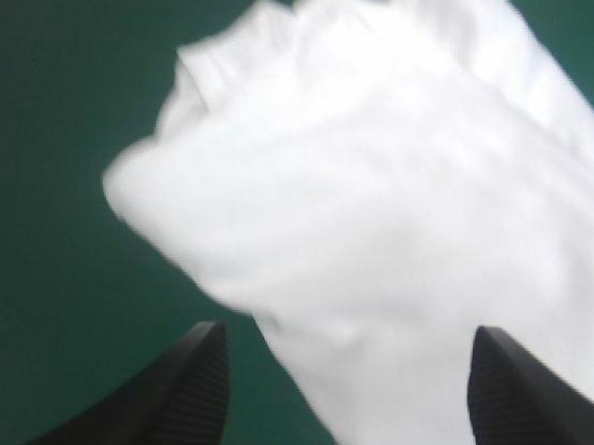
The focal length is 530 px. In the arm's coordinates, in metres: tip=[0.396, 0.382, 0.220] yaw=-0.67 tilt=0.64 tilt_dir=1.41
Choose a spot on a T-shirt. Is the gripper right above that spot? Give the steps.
T-shirt: at (409, 237)
Where the gripper would land: (438, 344)
Gap right in the image ≈ -0.013 m
Gap up in the image ≈ 0.048 m
Image right, in the arm's axes = (cos(yaw), sin(yaw)) = (cos(-0.67), sin(-0.67)) = (0.784, -0.621)
Image up, in the arm's axes = (-sin(yaw), cos(yaw)) = (0.621, 0.784)
Move = gap right * image right + gap up * image up = -0.013 * (0.784, -0.621) + 0.048 * (0.621, 0.784) = (0.020, 0.046) m
New position = tip + move = (0.396, 0.382) + (0.020, 0.046) = (0.416, 0.428) m
Distance to move = sqrt(0.020^2 + 0.046^2) = 0.050 m
Lined up (within 0.02 m)? 0.050 >= 0.02, so no
